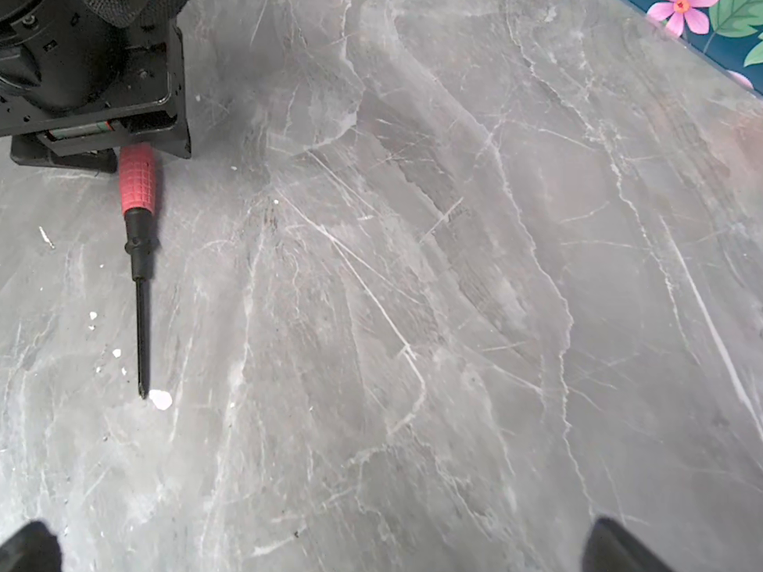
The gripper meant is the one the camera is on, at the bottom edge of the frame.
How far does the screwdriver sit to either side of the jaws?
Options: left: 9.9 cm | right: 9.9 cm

left: 9.9 cm

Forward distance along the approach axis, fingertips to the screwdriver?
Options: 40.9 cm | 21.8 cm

21.8 cm

